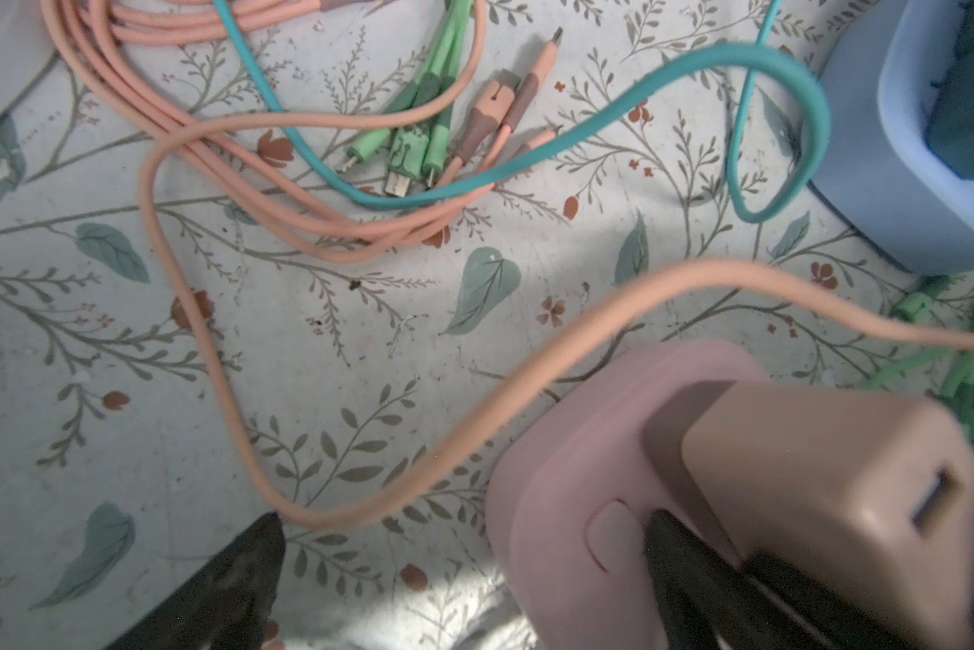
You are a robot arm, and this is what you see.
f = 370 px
Operator: You're looking through the wrist camera. How would you move to aim straight at the pink oval socket strip?
A) 3 centimetres to the left, 1 centimetre up B) 3 centimetres to the right, 1 centimetre up
Robot: B)
